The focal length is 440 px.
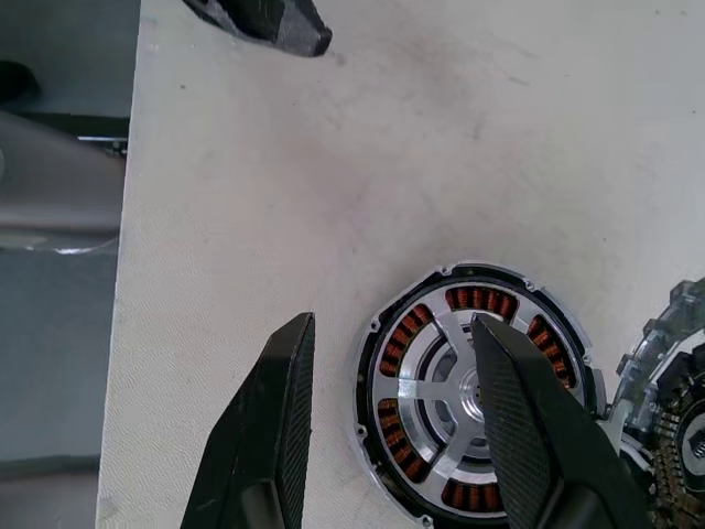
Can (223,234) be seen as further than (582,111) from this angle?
No

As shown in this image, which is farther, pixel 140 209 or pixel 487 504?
pixel 140 209

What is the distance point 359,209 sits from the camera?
187 mm

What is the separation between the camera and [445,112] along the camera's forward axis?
21.0cm

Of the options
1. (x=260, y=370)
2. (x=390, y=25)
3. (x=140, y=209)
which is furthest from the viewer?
(x=390, y=25)

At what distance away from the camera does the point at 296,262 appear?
176 mm

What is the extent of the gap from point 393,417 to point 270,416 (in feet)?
0.285

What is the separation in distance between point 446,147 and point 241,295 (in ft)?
0.383

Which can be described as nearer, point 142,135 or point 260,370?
point 260,370

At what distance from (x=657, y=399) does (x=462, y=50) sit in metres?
0.184

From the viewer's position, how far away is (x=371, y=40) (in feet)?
0.695

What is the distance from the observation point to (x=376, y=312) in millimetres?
173

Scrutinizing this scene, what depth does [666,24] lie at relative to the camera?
0.863ft

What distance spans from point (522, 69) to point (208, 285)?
19.3 centimetres

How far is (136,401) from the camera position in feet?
0.510

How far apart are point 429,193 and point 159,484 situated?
0.157m

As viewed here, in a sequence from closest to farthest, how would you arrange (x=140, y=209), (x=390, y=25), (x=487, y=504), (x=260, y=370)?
(x=260, y=370) → (x=487, y=504) → (x=140, y=209) → (x=390, y=25)

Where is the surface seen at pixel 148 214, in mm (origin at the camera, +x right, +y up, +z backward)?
(-78, 19, -172)

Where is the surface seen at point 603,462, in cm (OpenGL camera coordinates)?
(3.7, -2.9, -6.2)

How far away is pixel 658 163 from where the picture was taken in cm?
23.1

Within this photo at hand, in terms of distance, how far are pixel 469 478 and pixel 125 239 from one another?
0.499 feet

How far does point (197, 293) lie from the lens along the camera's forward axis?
0.546ft

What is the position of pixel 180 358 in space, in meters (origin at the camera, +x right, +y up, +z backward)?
(-0.061, -0.036, -0.160)
